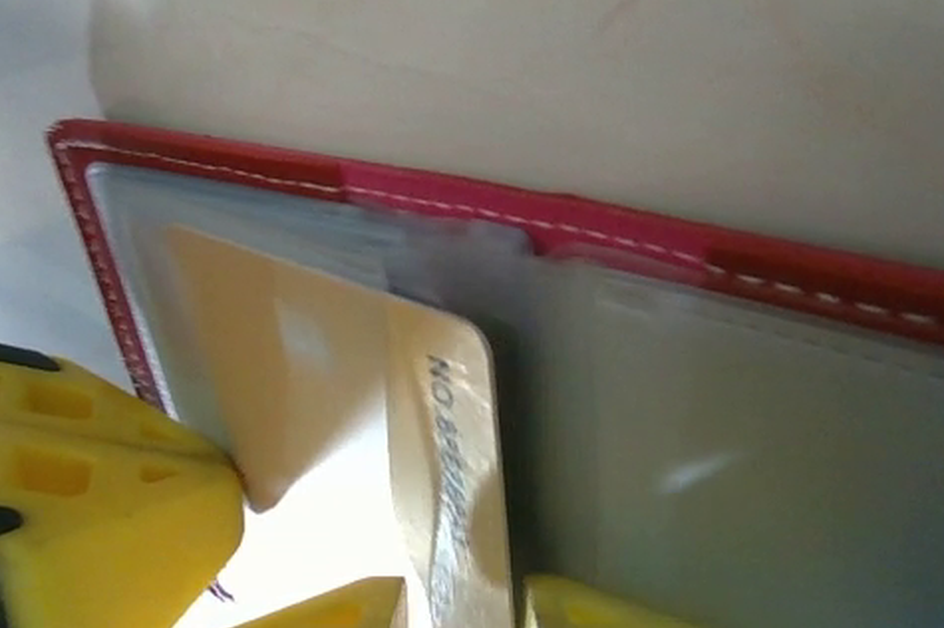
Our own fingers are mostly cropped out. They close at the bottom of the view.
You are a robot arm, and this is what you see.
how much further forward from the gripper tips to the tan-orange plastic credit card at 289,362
1.6 centimetres

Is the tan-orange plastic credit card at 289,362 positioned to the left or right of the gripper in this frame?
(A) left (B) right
(A) left

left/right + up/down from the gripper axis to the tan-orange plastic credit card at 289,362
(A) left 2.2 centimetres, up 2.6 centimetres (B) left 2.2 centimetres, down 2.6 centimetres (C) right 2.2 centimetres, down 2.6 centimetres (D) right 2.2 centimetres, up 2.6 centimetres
(A) left 2.2 centimetres, up 2.6 centimetres

